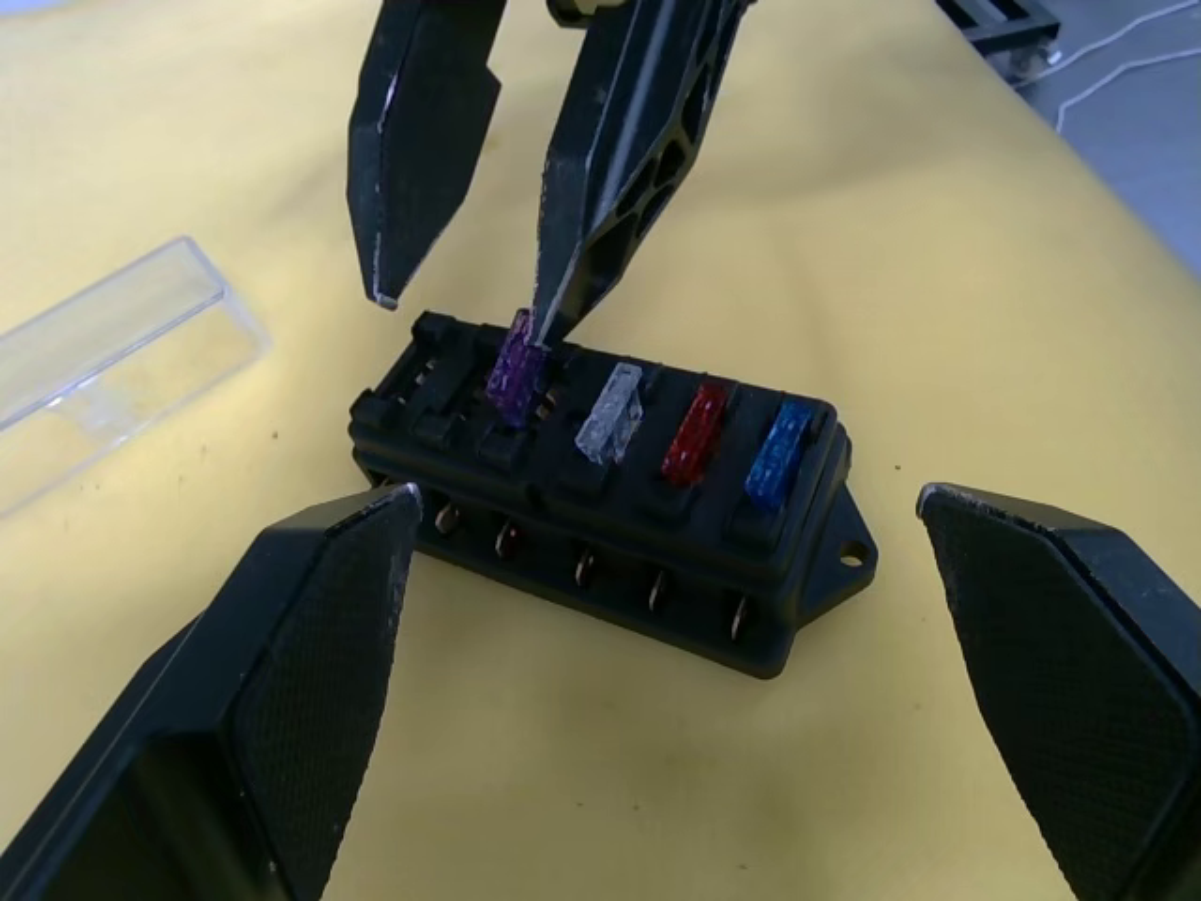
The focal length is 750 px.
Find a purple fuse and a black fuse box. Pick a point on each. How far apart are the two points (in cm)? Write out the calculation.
Purple fuse: pixel (515, 376), depth ≈ 14.0 cm
Black fuse box: pixel (689, 567), depth ≈ 12.9 cm
Gap across the image ≈ 4.7 cm
Depth gap = 14.0 - 12.9 = 1.1 cm
Total distance = √(gap across the image² + depth gap²) = √(4.7² + 1.1²) = 4.8 cm
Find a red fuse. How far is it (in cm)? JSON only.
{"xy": [695, 442], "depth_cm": 13.2}
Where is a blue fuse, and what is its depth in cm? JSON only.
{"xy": [770, 483], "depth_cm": 12.4}
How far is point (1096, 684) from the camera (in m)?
0.067
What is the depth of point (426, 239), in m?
0.147
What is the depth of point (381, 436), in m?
0.147
